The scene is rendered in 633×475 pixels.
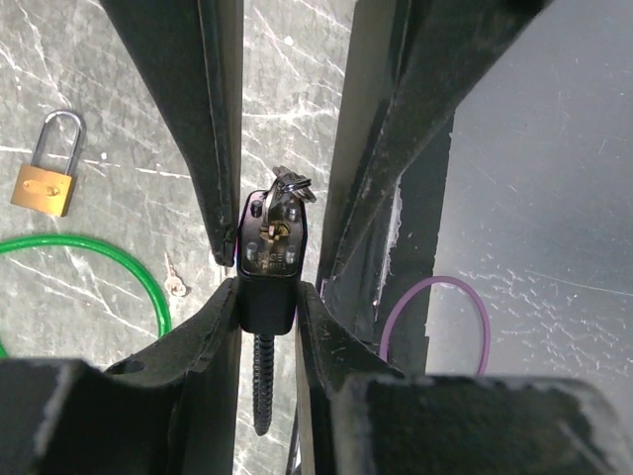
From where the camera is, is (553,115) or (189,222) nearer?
(189,222)

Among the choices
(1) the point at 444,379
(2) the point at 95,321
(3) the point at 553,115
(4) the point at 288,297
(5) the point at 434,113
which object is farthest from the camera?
(3) the point at 553,115

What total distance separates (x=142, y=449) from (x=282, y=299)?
0.236ft

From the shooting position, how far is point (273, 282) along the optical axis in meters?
0.113

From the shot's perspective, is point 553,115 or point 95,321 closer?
point 95,321

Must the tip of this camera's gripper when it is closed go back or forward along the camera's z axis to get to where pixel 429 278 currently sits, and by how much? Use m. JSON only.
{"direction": "forward", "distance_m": 0.333}

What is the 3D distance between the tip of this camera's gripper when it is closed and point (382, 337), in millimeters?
351

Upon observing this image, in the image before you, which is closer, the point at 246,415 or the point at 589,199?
the point at 246,415

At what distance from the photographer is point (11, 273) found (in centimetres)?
44.6

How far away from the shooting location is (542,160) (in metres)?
0.504

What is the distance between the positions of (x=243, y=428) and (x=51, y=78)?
0.444 metres

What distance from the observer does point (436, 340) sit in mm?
483

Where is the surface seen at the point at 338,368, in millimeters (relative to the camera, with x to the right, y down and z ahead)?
(4, 23, 76)

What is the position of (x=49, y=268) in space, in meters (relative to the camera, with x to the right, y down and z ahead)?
(-0.293, 0.034, 0.450)

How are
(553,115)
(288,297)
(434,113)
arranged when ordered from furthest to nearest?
(553,115), (288,297), (434,113)

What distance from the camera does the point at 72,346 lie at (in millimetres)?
449

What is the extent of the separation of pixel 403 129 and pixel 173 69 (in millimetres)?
43

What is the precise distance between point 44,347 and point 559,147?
0.622 metres

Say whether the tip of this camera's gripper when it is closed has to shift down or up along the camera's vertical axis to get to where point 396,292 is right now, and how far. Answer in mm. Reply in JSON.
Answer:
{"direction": "down", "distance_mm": 43}

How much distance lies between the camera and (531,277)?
49.7cm

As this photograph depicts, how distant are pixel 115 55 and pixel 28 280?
0.268m

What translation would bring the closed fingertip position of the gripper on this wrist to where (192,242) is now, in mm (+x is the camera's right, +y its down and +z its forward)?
(-122, -12, 317)

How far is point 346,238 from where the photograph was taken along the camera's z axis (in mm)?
110

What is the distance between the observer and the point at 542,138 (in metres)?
0.505

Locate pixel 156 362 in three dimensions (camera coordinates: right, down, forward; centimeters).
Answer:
(-2.9, 2.3, 7.6)

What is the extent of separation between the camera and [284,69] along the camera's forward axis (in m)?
0.482

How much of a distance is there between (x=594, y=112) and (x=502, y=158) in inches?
4.92
